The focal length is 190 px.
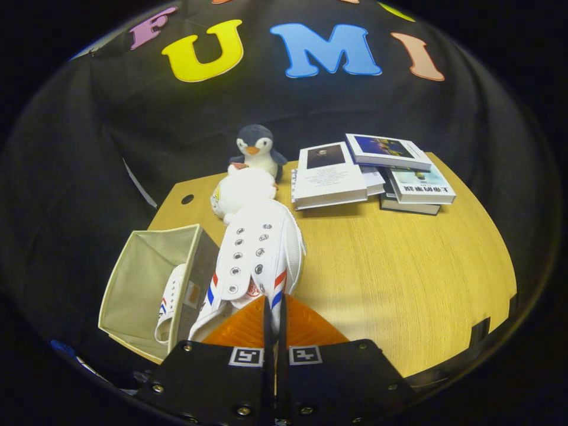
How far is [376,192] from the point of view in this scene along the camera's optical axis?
457mm

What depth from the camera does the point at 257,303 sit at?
4.79 inches

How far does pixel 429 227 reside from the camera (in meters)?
0.377

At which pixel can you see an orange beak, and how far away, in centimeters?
(254, 149), 51.7 centimeters

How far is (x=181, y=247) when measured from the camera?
366 millimetres

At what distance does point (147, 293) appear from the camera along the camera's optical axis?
31.4 cm

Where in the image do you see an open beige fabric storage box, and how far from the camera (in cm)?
(139, 278), 30.8 cm

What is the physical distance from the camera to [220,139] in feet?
2.439

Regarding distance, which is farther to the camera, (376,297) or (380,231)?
(380,231)

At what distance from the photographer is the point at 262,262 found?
0.514ft

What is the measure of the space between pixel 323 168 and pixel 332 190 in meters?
0.113

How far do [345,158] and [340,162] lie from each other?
2.6 centimetres

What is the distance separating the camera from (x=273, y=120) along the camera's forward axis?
0.688 meters

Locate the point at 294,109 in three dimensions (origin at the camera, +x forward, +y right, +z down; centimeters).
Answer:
(64.7, 4.4, -45.5)

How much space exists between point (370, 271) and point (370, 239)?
0.284ft

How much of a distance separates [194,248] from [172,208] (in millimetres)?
550

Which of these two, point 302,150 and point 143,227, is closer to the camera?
point 302,150

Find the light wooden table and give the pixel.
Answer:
(400,278)

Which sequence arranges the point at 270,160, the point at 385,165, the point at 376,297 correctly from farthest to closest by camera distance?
the point at 270,160, the point at 385,165, the point at 376,297

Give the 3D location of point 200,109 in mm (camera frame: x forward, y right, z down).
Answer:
(629, -329, -489)
